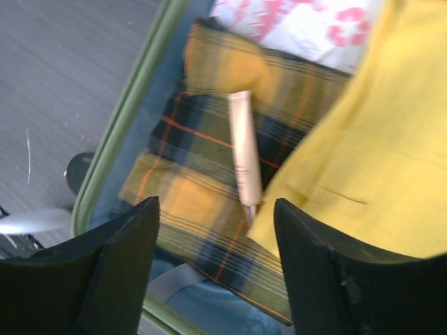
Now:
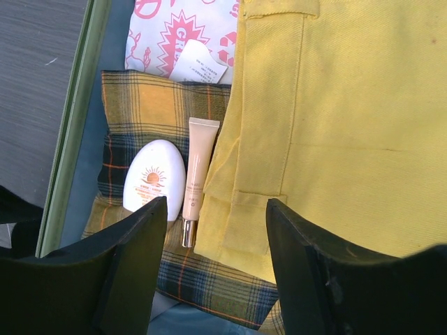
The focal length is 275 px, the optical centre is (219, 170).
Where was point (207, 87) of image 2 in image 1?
[309, 66]
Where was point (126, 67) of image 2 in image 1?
[212, 13]
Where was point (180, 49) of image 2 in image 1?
[286, 11]
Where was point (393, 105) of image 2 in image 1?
out of view
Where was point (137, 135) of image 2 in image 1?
[214, 97]
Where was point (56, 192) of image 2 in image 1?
[112, 137]
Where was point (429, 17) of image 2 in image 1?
out of view
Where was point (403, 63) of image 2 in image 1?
out of view
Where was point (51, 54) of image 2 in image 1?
out of view
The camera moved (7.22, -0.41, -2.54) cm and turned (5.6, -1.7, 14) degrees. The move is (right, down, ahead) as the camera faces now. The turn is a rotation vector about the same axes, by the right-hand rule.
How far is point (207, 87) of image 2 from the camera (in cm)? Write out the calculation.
Same point in image 1: (309, 66)
Lens distortion: small
Without the rotation = (309, 66) rotated by (-5.6, 1.7, -14) degrees = (291, 76)
Parallax in x = 291 − 207 = 84 px
Pixels from centre = 291 − 219 = 72 px
Depth = (focal length × move right − pixels from centre × move ahead) ÷ parallax = (275 × 7.22 − 72 × (-2.54)) ÷ 84 = (1985.5 − (-182.88)) ÷ 84 = 2168.38 ÷ 84 = 25.8 cm
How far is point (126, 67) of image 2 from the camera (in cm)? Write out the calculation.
Same point in image 1: (212, 13)
Lens distortion: small
Without the rotation = (212, 13) rotated by (-5.6, 1.7, -14) degrees = (188, 52)
Parallax in x = 188 − 126 = 62 px
Pixels from centre = 188 − 219 = -31 px
Depth = (focal length × move right − pixels from centre × move ahead) ÷ parallax = (275 × 7.22 − (-31) × (-2.54)) ÷ 62 = (1985.5 − 78.74) ÷ 62 = 1906.76 ÷ 62 = 30.8 cm
